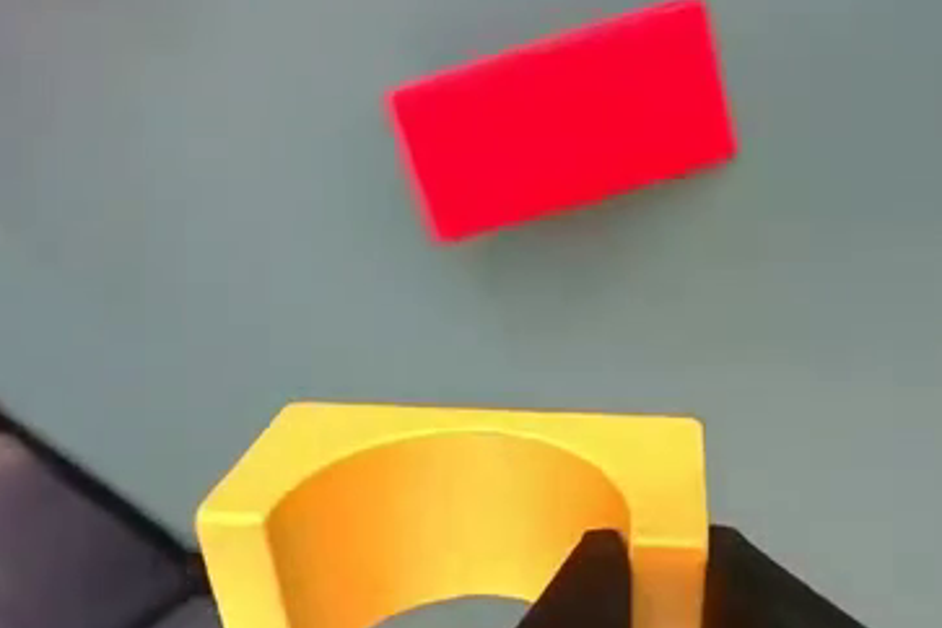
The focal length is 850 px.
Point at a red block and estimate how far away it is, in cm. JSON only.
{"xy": [577, 118], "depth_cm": 15.3}
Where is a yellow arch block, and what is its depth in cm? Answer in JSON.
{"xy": [390, 507], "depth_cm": 11.4}
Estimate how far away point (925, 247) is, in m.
0.15
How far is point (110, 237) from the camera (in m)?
0.23
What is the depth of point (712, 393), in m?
0.18
